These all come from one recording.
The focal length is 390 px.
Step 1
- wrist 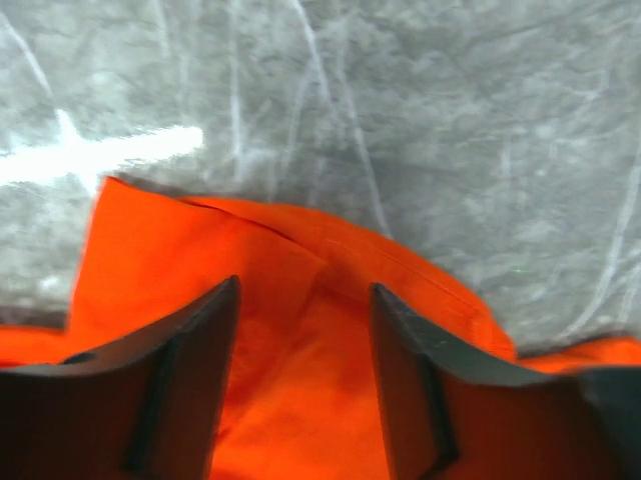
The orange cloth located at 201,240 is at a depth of 151 millimetres.
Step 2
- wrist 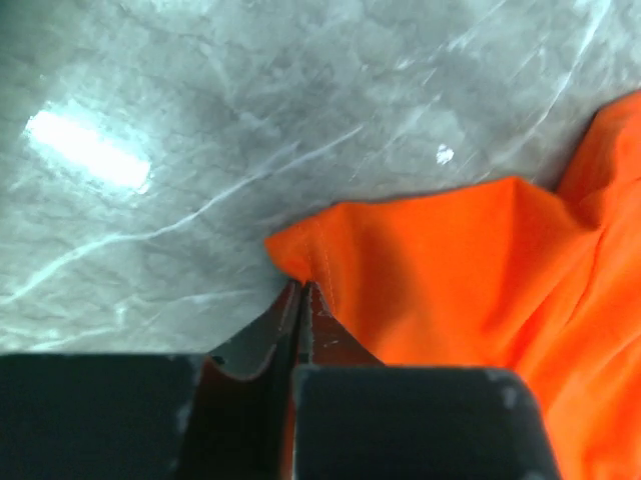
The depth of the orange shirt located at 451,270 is 161 millimetres.
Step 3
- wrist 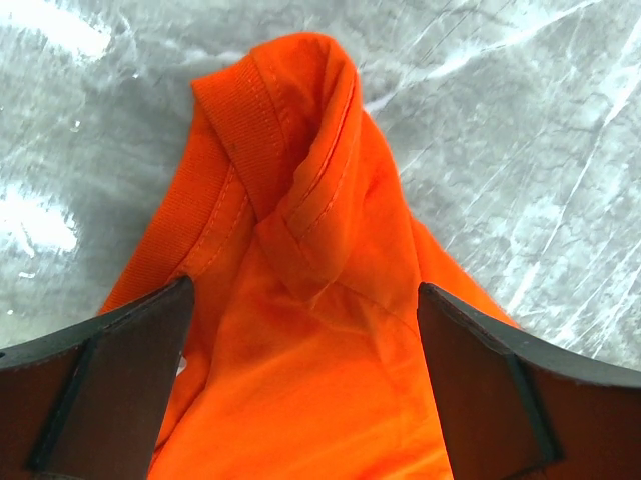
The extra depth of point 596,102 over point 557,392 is 132 millimetres.
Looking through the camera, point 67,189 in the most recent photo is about 127 millimetres away.
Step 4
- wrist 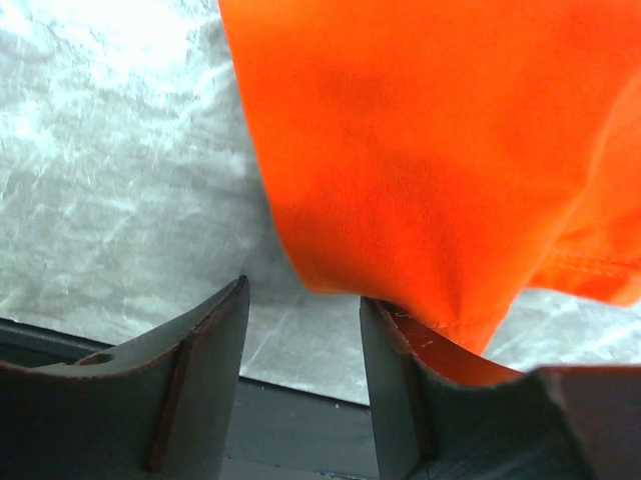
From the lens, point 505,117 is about 108 millimetres away.
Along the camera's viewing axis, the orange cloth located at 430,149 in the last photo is 112 millimetres out.
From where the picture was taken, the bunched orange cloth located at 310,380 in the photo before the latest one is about 182 millimetres away.
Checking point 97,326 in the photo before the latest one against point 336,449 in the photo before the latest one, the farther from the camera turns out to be point 336,449 in the photo before the latest one.
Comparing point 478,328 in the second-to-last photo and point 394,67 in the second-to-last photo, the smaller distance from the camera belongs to point 478,328 in the second-to-last photo.
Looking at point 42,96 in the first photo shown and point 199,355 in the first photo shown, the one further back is point 42,96 in the first photo shown.
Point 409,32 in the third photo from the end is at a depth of 119 millimetres.
